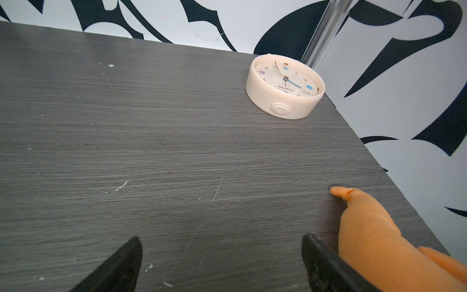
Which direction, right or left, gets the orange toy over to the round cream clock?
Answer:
Left.
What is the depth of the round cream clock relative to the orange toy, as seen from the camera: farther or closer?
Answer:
Farther.
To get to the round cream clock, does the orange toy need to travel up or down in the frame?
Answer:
Up.
